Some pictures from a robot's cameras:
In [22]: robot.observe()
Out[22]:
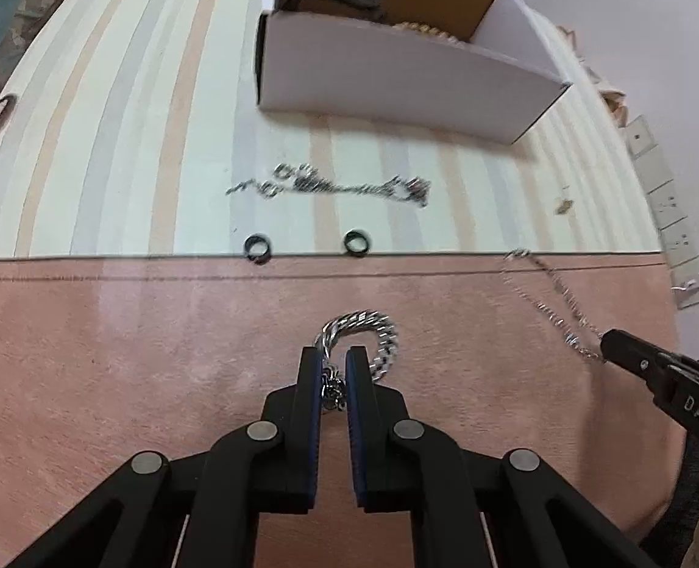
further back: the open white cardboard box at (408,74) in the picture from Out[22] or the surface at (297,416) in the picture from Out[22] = open white cardboard box at (408,74) in the picture from Out[22]
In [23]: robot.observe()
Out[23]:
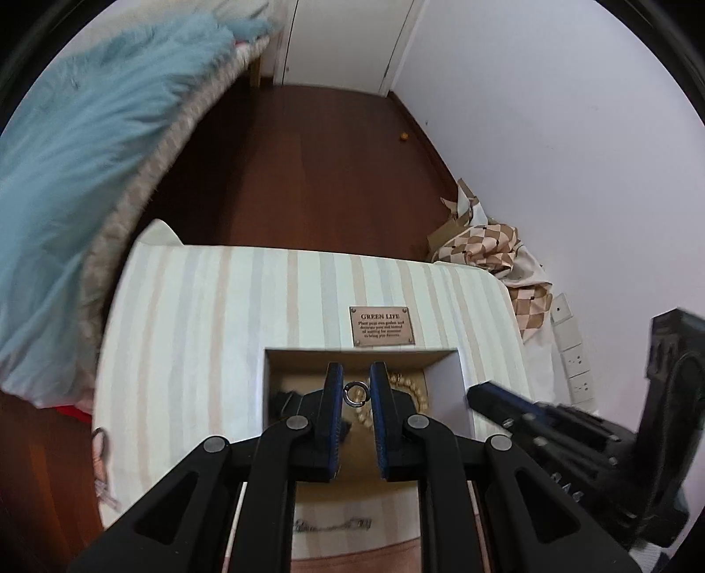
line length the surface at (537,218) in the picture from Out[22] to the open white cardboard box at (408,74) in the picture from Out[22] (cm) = 13
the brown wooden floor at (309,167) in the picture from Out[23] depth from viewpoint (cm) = 109
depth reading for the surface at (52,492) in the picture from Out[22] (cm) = 11
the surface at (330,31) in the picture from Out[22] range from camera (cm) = 15
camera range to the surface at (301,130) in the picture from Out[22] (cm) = 20
